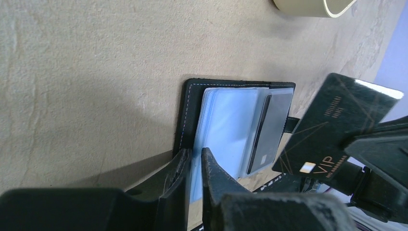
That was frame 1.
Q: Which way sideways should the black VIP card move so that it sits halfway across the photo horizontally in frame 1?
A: left
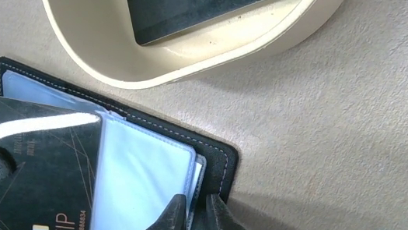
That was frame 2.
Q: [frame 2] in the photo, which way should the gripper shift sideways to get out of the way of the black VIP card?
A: right
